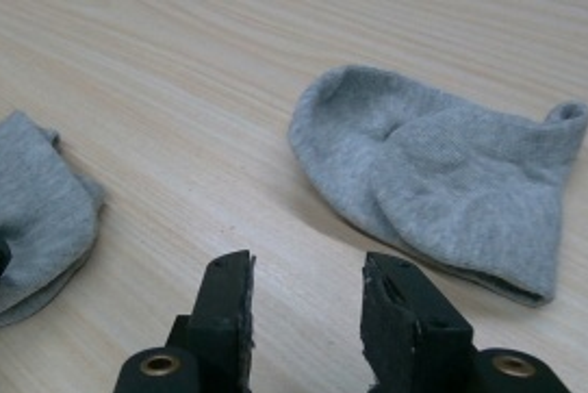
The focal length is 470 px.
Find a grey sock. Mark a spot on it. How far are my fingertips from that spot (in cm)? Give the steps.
Where the fingertips would meet: at (303, 287), depth: about 11.2 cm
Grey sock: at (437, 170), depth: about 16.2 cm
Ahead = object depth - fingertip depth = 16.2 - 11.2 = 5.0 cm
Right of the fingertips: about 5.0 cm
Down from the fingertips: about -3.7 cm
Straight-line distance = sqrt(ahead^2 + right^2 + down^2) = sqrt(5.0^2 + 5.0^2 + (-3.7)^2) = 8.0 cm
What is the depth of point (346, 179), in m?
0.165
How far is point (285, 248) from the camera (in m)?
0.162
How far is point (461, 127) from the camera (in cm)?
16.6
